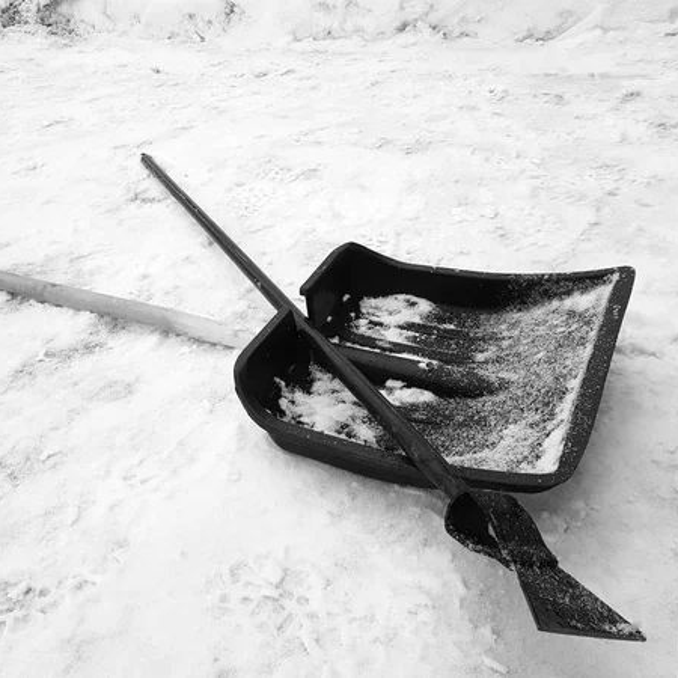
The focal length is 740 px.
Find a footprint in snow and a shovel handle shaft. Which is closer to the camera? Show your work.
Footprint in snow: pixel (274, 603), depth ~ 82.0 cm
Shovel handle shaft: pixel (74, 299), depth ~ 131.3 cm
Comparison: 82.0 < 131.3
Answer: footprint in snow
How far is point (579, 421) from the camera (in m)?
0.802
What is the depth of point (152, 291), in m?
1.393
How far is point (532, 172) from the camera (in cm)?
155.5
